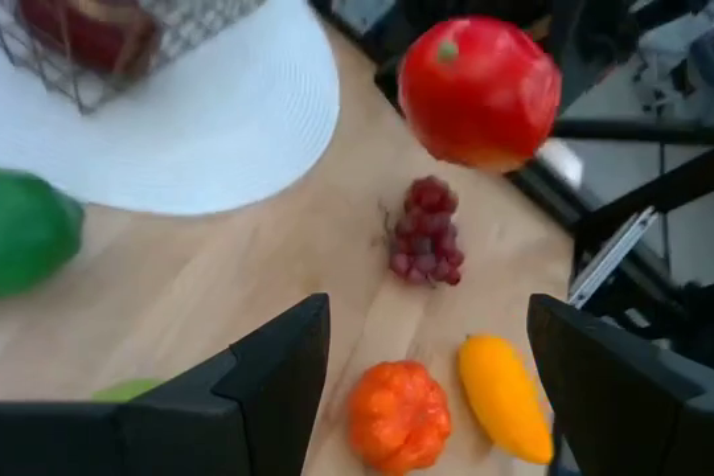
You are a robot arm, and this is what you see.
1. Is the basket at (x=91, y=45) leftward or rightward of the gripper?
Left.
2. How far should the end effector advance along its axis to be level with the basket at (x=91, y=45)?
207 mm.
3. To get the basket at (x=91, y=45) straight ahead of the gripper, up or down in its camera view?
Up.
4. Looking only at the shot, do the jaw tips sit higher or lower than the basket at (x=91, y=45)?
Lower.
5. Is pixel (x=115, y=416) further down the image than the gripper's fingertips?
Yes.
